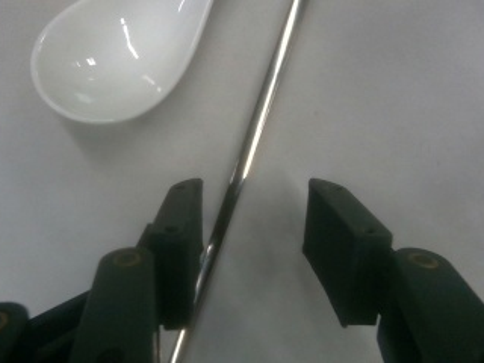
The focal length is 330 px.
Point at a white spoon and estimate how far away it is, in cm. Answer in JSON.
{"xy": [109, 58], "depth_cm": 12.0}
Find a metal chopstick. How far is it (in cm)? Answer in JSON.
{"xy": [260, 114], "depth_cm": 12.0}
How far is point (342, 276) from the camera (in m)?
0.072
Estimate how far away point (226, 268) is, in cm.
12.2
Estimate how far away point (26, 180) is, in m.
0.123
